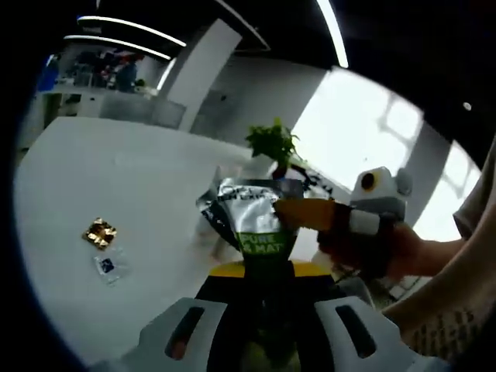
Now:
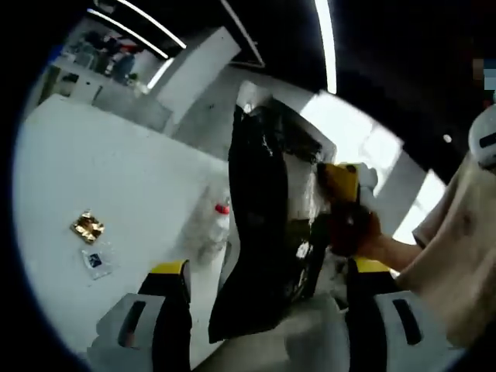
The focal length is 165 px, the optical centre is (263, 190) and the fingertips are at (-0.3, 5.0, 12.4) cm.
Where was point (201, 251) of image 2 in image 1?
[218, 246]
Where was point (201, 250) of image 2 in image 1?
[218, 245]
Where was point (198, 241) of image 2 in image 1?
[215, 235]
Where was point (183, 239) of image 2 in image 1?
[198, 236]
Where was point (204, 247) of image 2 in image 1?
[221, 241]
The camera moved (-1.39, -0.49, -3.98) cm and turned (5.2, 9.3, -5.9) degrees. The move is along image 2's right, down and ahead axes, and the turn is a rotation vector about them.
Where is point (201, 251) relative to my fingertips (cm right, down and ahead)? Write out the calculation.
Match in image 1: (218, 246)
Lens distortion: too large to triangulate
Depth by eye ≈ 30.7 cm
Right of the camera ≈ -13.0 cm
Down from the camera ≈ 12.6 cm
From the fingertips = (right, down, depth) - fingertips = (-13.0, 12.6, 30.7) - (-0.3, 5.0, 12.4) = (-12.7, 7.6, 18.3) cm
Between the fingers? no
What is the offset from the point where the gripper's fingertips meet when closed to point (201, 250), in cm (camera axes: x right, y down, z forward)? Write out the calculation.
Match in image 1: (218, 245)
Lens distortion: too large to triangulate
Depth by eye ≈ 30.7 cm
Right of the camera ≈ -13.0 cm
Down from the camera ≈ 12.4 cm
From the fingertips = (right, down, depth) - fingertips = (-13.0, 12.4, 30.7) - (-0.3, 5.0, 12.4) = (-12.7, 7.4, 18.3) cm
Between the fingers? no
